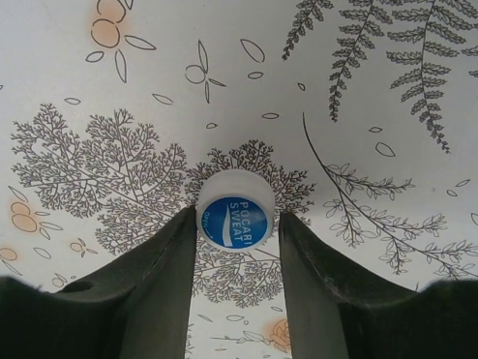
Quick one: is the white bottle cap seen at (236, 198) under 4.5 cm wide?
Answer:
Yes
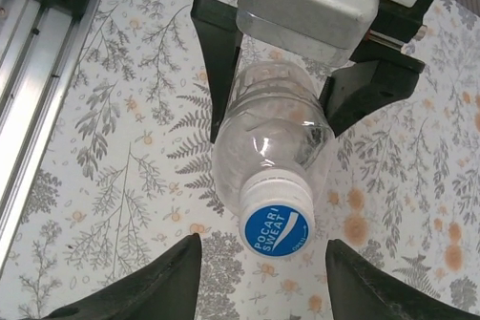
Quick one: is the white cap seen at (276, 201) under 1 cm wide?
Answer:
No
